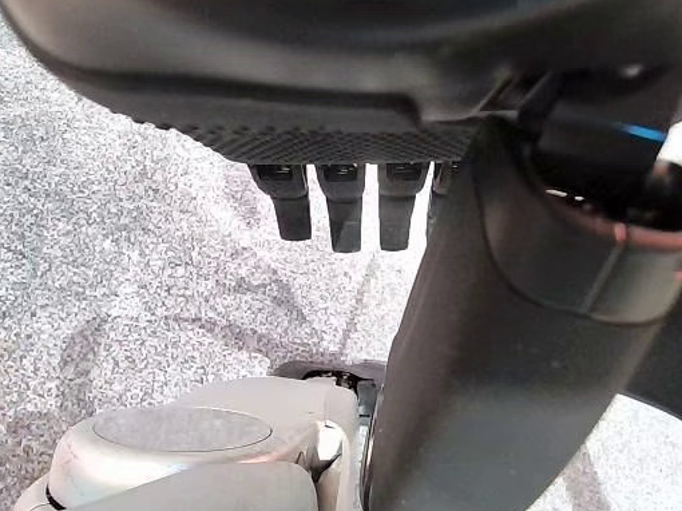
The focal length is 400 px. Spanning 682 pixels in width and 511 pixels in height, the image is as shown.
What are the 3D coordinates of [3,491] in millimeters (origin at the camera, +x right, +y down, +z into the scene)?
(-324, 227, 398)

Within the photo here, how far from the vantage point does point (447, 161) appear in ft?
0.30

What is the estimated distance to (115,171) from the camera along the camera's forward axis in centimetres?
50.2

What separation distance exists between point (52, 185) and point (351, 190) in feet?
1.59

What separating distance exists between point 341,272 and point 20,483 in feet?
1.24

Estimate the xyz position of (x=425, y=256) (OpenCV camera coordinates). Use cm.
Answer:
(1.6, 0.0, 7.7)

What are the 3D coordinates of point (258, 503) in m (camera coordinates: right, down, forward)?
(-0.028, 0.084, 0.135)

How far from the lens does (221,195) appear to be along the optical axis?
504mm

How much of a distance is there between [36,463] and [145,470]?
0.38 meters

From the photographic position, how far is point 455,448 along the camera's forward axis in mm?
77

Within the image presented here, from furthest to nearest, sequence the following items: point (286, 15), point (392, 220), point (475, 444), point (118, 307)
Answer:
1. point (118, 307)
2. point (392, 220)
3. point (475, 444)
4. point (286, 15)

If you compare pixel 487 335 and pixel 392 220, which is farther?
pixel 392 220

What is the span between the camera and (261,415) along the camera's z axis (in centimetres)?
20.2

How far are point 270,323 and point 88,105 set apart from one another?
0.34 metres

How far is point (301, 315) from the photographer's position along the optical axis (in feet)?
1.55

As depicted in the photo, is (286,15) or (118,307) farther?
(118,307)

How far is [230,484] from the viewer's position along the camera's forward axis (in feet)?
0.45

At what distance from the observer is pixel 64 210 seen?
486 mm

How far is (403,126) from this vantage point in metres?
0.07

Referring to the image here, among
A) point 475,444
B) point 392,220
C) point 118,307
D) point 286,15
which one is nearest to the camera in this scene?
point 286,15

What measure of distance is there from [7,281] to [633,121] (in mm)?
571

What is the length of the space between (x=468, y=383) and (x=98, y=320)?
0.48 m
